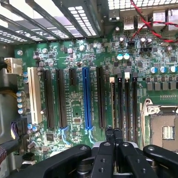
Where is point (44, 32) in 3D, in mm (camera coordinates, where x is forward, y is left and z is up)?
(190, 56, 72)

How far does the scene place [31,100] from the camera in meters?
0.225

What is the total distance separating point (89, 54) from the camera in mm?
218

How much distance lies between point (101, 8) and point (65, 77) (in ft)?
0.358

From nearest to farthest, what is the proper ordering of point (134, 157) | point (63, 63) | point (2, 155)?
point (134, 157)
point (2, 155)
point (63, 63)

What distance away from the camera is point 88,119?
21.7cm

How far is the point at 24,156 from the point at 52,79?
13.6cm

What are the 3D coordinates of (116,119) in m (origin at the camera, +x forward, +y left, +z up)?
(0.213, -0.041, -0.046)

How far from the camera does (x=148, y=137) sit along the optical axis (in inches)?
8.14

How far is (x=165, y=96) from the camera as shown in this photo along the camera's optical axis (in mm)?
199

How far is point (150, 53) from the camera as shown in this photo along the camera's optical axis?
200 mm

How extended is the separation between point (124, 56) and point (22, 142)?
0.659 ft

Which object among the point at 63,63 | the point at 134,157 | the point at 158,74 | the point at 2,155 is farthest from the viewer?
the point at 63,63

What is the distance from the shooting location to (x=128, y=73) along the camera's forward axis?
19.0 cm

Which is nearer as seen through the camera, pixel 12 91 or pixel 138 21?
pixel 138 21

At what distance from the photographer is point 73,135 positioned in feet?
0.759

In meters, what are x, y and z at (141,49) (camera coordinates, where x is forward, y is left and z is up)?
(0.194, -0.072, 0.053)

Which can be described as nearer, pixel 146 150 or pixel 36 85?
pixel 146 150

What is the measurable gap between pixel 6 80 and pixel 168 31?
24.0 centimetres

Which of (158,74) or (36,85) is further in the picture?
(36,85)

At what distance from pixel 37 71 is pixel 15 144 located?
105mm

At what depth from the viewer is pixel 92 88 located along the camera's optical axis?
220mm
